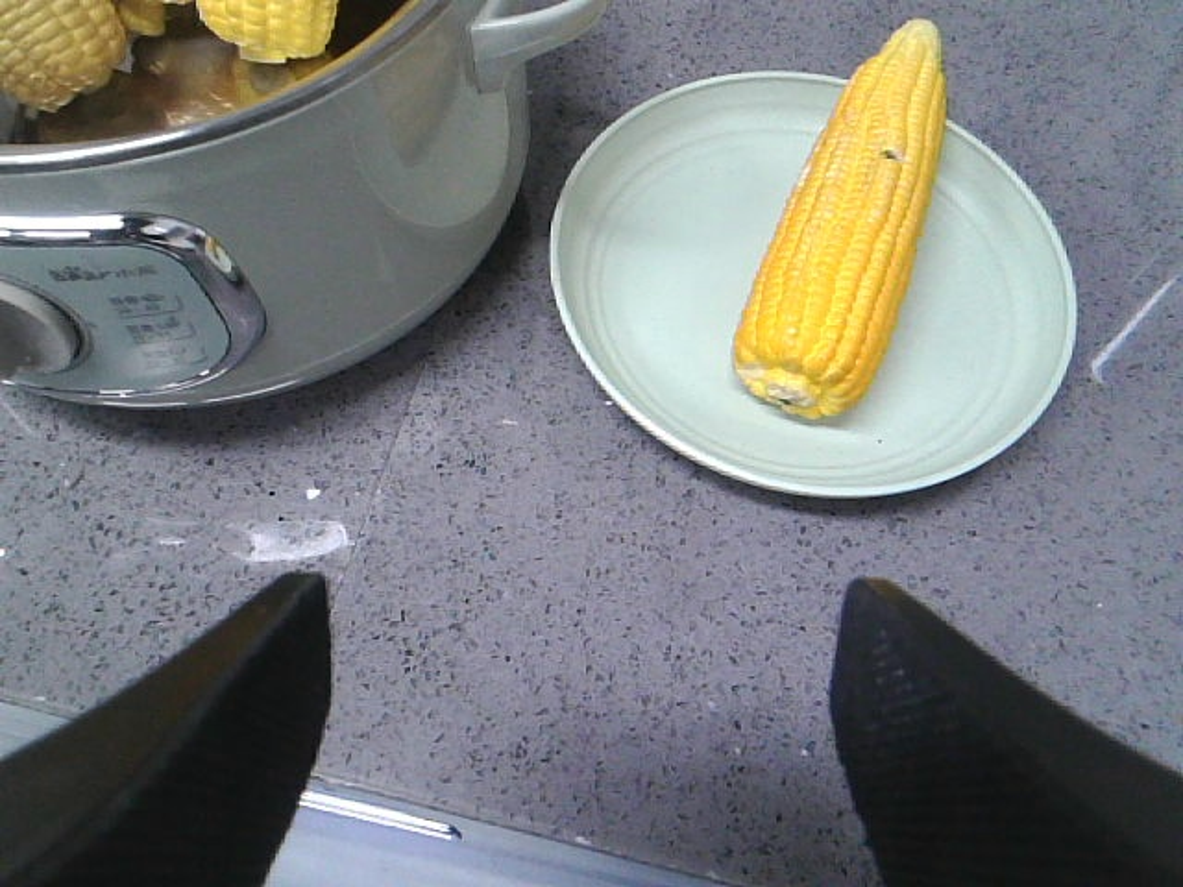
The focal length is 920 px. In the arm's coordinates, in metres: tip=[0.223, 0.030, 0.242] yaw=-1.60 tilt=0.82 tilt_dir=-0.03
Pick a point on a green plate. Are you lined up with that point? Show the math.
Green plate: pixel (668, 211)
Going straight down, the gripper lands at: (575, 771)
Offset right in the picture ≈ 0.035 m
Offset up in the picture ≈ 0.214 m
Picture right, in the arm's axes = (cos(yaw), sin(yaw)) = (cos(-1.60), sin(-1.60)) = (-0.029, -1.000)
Picture up, in the arm's axes = (-sin(yaw), cos(yaw)) = (1.000, -0.029)
Move = offset right · picture right + offset up · picture up = 0.035 · (-0.029, -1.000) + 0.214 · (1.000, -0.029) = (0.213, -0.041) m
Target = tip + move = (0.223, 0.030) + (0.213, -0.041) = (0.436, -0.011) m
Length of the move = √(0.213² + (-0.041)²) = 0.217 m
Lined up (within 0.02 m)? 0.217 ≥ 0.02, so no
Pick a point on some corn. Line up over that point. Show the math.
Corn: pixel (836, 268)
Going straight down, the gripper lands at: (575, 771)
Offset right in the picture ≈ 0.086 m
Offset up in the picture ≈ 0.158 m
Picture right, in the arm's axes = (cos(yaw), sin(yaw)) = (cos(-1.60), sin(-1.60)) = (-0.029, -1.000)
Picture up, in the arm's axes = (-sin(yaw), cos(yaw)) = (1.000, -0.029)
Move = offset right · picture right + offset up · picture up = 0.086 · (-0.029, -1.000) + 0.158 · (1.000, -0.029) = (0.156, -0.091) m
Target = tip + move = (0.223, 0.030) + (0.156, -0.091) = (0.379, -0.061) m
Length of the move = √(0.156² + (-0.091)²) = 0.181 m
Lined up to begin with (within 0.02 m)? 0.181 ≥ 0.02, so no
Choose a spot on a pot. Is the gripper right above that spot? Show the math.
Pot: pixel (231, 257)
Going straight down, the gripper lands at: (575, 771)
Offset right in the picture ≈ -0.097 m
Offset up in the picture ≈ 0.121 m
Picture right, in the arm's axes = (cos(yaw), sin(yaw)) = (cos(-1.60), sin(-1.60)) = (-0.029, -1.000)
Picture up, in the arm's axes = (-sin(yaw), cos(yaw)) = (1.000, -0.029)
Move = offset right · picture right + offset up · picture up = -0.097 · (-0.029, -1.000) + 0.121 · (1.000, -0.029) = (0.124, 0.093) m
Target = tip + move = (0.223, 0.030) + (0.124, 0.093) = (0.347, 0.123) m
Length of the move = √(0.124² + 0.093²) = 0.155 m
Lined up (within 0.02 m)? 0.155 ≥ 0.02, so no
